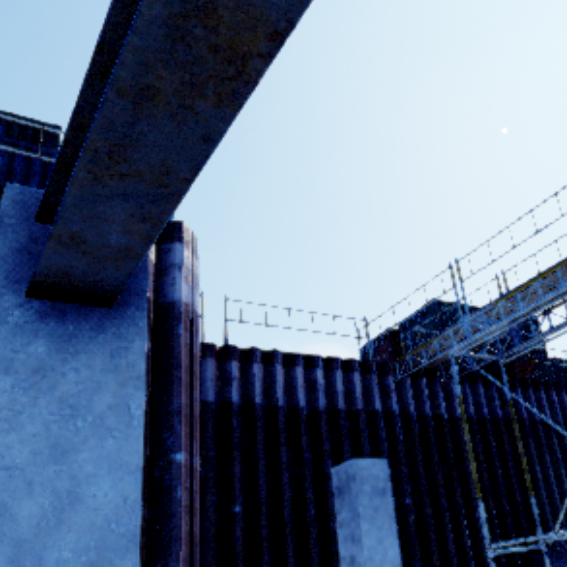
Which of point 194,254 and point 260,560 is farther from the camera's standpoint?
point 260,560

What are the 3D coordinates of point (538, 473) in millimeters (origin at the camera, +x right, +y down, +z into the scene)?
(6794, 5028, 15488)

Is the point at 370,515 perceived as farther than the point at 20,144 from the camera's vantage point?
No

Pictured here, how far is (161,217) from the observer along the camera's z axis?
86.5 inches

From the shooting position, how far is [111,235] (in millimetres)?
2282

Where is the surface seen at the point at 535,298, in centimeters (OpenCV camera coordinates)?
(522, 33, 1212)

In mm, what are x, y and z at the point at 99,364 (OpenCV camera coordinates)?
(-724, 334, 2670)

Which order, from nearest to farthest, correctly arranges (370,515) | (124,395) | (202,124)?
(202,124)
(124,395)
(370,515)

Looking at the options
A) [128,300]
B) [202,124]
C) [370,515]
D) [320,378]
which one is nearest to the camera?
[202,124]

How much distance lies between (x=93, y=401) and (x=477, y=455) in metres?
14.0

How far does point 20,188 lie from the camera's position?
9.40 ft

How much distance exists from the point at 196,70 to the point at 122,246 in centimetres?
91

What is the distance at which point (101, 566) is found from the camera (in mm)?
2343

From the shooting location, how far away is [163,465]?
24.3 ft

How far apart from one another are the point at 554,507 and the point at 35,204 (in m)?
16.1

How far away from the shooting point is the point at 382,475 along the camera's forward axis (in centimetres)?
898

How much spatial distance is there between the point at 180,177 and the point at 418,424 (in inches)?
536

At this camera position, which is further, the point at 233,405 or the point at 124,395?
the point at 233,405

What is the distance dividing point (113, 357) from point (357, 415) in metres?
11.6

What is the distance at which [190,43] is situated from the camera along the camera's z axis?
1.54 m

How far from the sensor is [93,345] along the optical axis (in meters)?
2.70

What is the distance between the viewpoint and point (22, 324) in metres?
2.61

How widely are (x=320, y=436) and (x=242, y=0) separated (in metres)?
12.3
